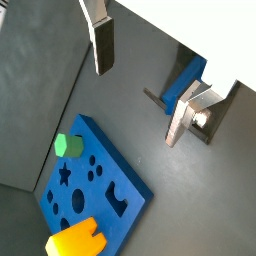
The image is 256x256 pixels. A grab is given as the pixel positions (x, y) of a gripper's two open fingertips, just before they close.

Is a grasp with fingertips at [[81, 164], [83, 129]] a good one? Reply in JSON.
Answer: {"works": false, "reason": "slips"}

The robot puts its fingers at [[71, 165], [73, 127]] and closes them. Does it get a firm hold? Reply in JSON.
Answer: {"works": true}

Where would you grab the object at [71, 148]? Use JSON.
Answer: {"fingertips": [[70, 162], [72, 129]]}

